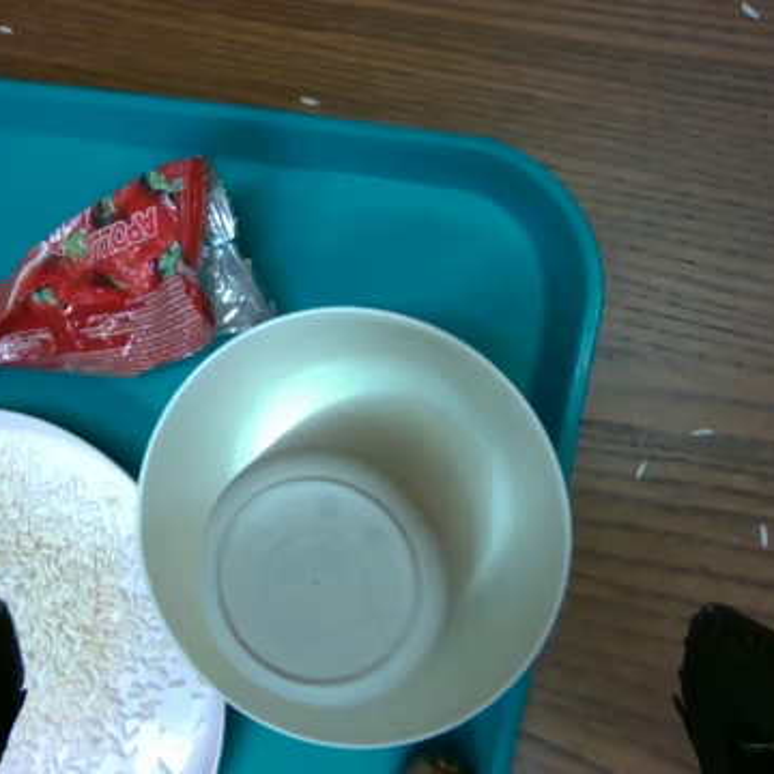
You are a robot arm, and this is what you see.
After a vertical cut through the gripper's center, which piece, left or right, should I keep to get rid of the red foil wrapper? Right
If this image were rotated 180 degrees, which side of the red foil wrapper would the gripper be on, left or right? Left
